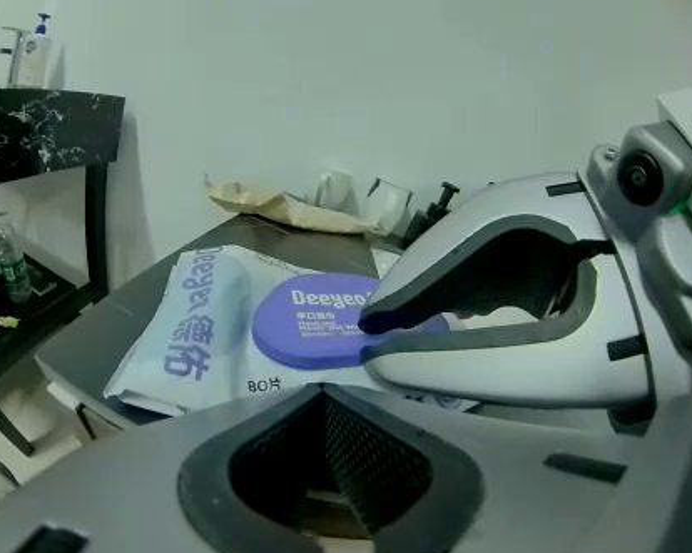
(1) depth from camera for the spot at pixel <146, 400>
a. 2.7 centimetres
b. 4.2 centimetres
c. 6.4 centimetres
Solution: c. 6.4 centimetres
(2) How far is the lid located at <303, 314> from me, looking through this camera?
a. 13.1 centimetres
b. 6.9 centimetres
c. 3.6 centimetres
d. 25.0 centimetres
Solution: a. 13.1 centimetres
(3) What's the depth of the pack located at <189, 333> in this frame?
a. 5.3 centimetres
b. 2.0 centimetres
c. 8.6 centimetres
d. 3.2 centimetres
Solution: c. 8.6 centimetres
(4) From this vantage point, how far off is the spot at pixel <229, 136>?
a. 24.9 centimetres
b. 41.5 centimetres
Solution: b. 41.5 centimetres
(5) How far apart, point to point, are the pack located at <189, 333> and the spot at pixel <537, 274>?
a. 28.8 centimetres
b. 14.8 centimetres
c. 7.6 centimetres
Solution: b. 14.8 centimetres
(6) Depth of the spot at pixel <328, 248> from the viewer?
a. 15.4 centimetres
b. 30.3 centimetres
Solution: b. 30.3 centimetres
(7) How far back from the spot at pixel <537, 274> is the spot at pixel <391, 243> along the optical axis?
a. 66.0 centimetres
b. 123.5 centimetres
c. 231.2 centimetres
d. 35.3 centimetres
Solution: d. 35.3 centimetres
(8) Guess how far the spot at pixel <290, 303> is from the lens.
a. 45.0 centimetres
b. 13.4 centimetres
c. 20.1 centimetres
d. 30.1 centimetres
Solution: b. 13.4 centimetres
